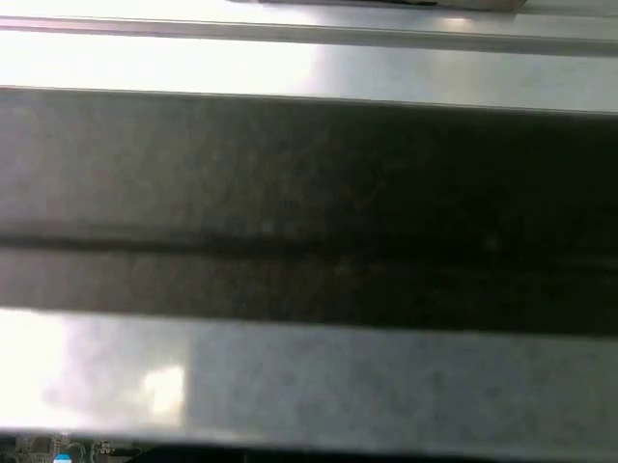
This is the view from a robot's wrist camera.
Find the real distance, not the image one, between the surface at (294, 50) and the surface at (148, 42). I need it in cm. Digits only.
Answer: 7.8
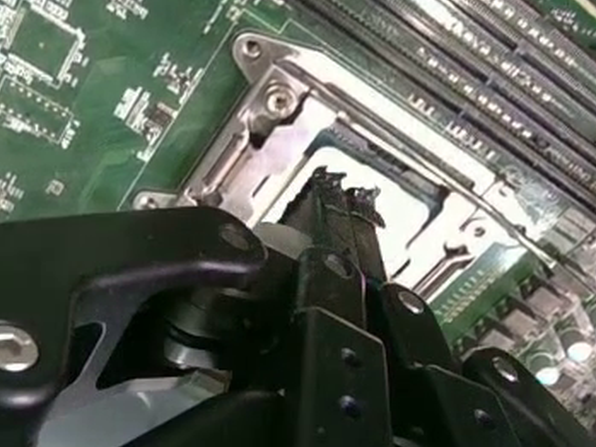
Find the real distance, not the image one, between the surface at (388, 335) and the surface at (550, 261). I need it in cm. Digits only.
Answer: 11.2
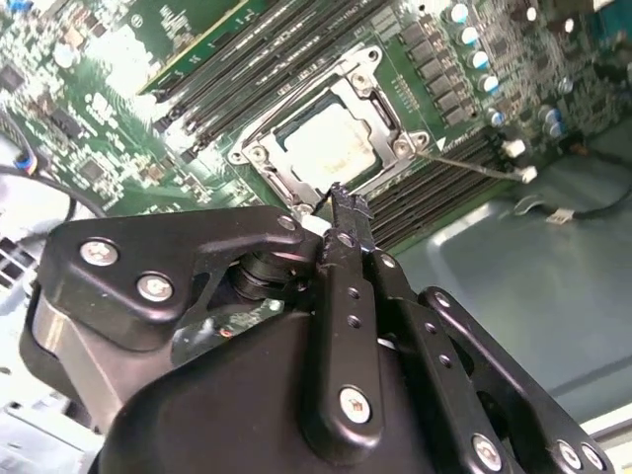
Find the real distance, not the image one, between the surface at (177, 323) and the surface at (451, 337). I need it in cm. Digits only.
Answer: 7.3
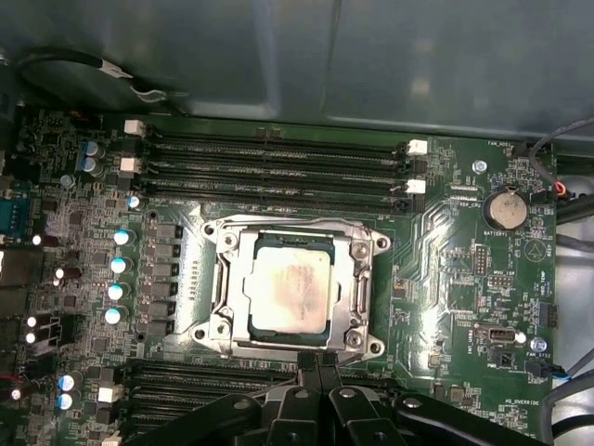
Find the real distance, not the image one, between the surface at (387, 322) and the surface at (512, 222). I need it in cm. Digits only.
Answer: 8.6
